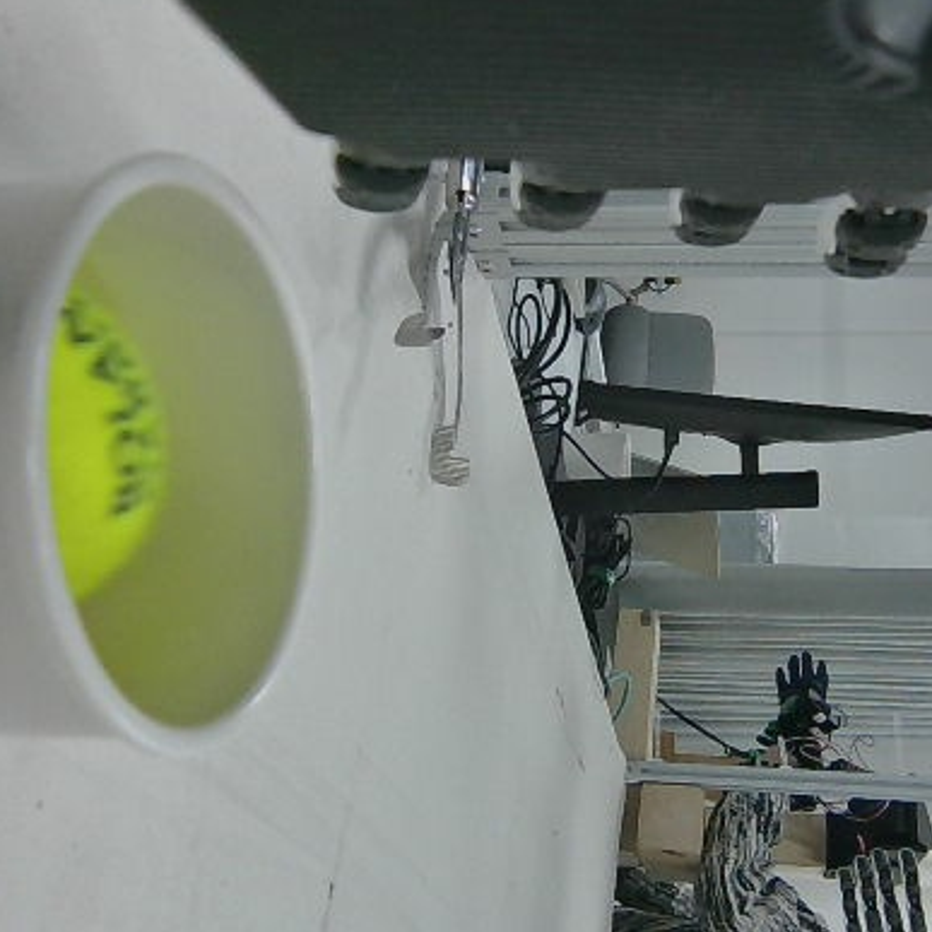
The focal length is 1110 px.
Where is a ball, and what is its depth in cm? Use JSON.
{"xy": [104, 400], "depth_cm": 20.5}
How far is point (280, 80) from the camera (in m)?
0.096
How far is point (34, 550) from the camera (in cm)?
14.8
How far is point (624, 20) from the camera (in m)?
0.084
